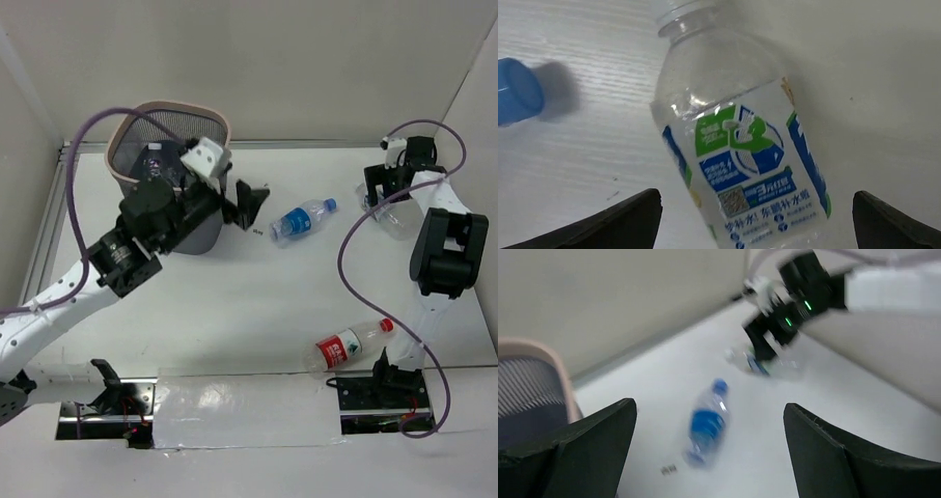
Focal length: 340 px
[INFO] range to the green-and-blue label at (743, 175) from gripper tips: 0.011 meters
